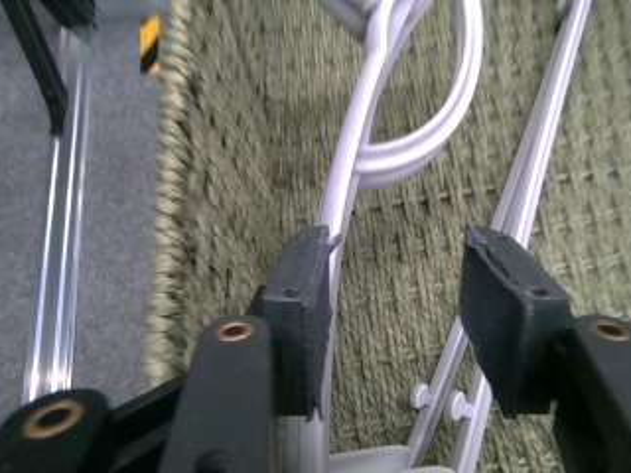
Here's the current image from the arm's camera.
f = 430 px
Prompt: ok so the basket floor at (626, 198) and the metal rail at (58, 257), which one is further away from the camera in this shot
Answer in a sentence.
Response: Between the basket floor at (626, 198) and the metal rail at (58, 257), the greater distance from the camera belongs to the metal rail.

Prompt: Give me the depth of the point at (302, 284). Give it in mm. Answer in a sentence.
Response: Looking through the camera, the point at (302, 284) is about 80 millimeters away.

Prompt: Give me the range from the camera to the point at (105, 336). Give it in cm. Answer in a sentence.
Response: Along the camera's viewing axis, the point at (105, 336) is 84.0 centimeters out.

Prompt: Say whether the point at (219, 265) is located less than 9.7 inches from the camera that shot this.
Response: Yes

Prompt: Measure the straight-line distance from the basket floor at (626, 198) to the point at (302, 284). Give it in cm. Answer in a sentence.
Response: The vector from the basket floor at (626, 198) to the point at (302, 284) has a length of 20.2 centimeters.

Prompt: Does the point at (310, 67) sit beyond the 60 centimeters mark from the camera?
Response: No

